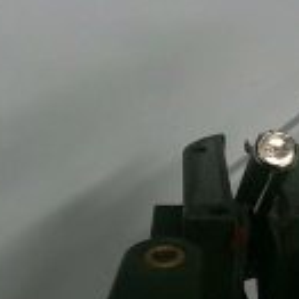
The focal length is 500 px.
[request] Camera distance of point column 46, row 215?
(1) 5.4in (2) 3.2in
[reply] 1
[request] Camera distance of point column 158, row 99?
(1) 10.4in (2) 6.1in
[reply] 2
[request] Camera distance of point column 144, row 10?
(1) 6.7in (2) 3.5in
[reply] 1
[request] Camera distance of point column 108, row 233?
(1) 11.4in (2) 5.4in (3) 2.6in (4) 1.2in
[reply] 2
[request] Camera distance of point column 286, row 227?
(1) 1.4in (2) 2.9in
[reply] 2
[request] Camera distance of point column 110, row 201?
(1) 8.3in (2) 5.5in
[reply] 2
